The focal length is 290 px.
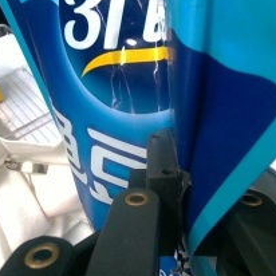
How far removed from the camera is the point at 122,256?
5.4 centimetres

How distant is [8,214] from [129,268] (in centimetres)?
19.4

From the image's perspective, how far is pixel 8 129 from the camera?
1.281 feet

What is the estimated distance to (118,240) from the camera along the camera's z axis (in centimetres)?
5.8

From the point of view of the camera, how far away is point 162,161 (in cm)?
8.4

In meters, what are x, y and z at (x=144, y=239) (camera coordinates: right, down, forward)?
(0.001, 0.020, 0.058)

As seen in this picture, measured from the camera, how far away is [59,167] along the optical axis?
25.1cm

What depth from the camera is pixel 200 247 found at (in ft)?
0.271

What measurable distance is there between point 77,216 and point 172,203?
7.76 inches

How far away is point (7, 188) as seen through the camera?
0.755 ft

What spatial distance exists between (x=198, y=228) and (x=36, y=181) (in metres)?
0.200

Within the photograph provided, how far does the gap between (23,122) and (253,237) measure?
0.385 metres

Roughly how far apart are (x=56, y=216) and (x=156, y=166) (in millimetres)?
182

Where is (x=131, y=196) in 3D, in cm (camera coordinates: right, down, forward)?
(-0.1, 1.5, 7.3)

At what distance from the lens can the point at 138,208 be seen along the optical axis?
69mm

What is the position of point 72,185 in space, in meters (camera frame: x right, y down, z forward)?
(-0.051, 0.038, 0.233)

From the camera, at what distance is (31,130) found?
0.377 meters

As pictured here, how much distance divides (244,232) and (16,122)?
0.388 metres
